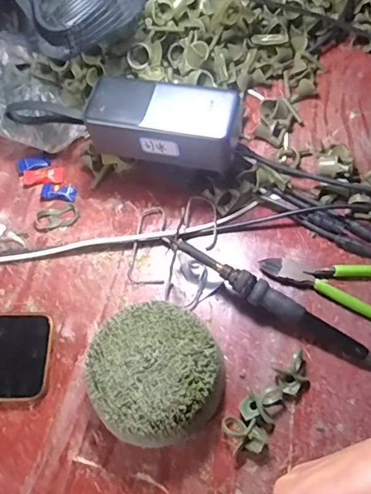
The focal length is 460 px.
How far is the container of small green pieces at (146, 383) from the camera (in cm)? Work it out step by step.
Edges: (155, 301), (155, 447)
Actual size ≈ 11.6 cm
Size in pixels = 447 - 301 = 146 px
Depth = focal length × actual size / size in pixels = 460 × 11.6 / 146 = 36.5 cm
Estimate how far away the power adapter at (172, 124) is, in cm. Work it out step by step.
Edges: (83, 111), (239, 135)
Actual size ≈ 14.0 cm
Size in pixels = √((239 - 83)² + (135 - 111)²) = 158 px
Depth = focal length × actual size / size in pixels = 460 × 14.0 / 158 = 40.8 cm
